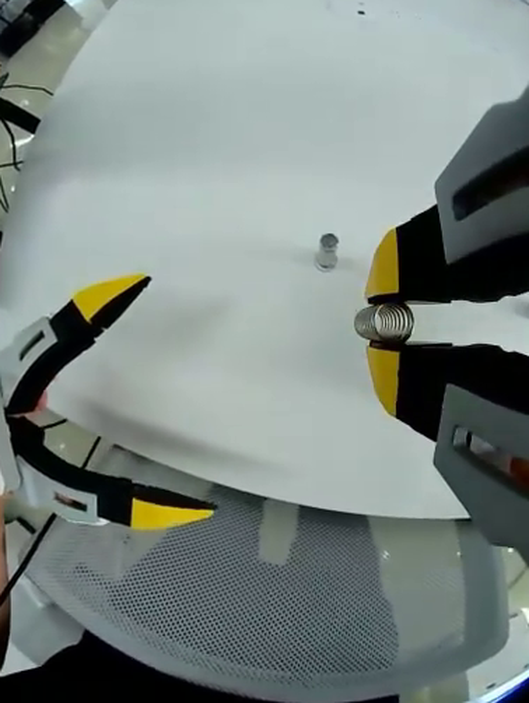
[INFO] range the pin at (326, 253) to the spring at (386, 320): 9 cm
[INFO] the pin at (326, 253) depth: 17 cm
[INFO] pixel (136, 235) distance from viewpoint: 25 cm
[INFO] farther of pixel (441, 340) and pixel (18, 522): Pixel (18, 522)
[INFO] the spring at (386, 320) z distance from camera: 11 cm
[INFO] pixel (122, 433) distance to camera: 27 cm
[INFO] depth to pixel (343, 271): 22 cm
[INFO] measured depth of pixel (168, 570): 19 cm
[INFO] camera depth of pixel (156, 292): 25 cm
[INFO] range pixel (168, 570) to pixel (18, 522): 243 cm
